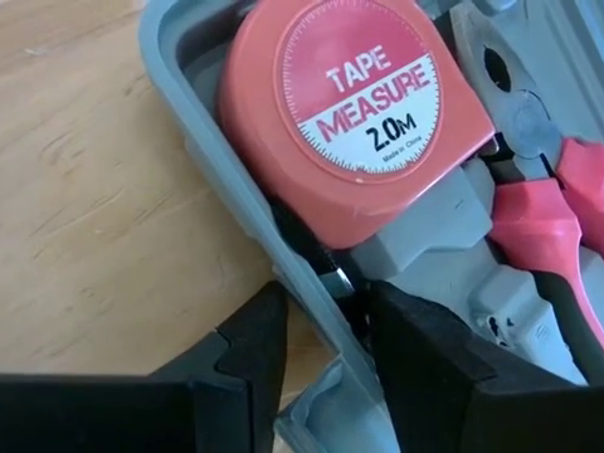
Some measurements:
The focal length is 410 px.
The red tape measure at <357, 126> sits 8.7cm from the camera.
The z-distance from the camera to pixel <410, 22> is 9.2cm.
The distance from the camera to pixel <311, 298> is 9.1cm.
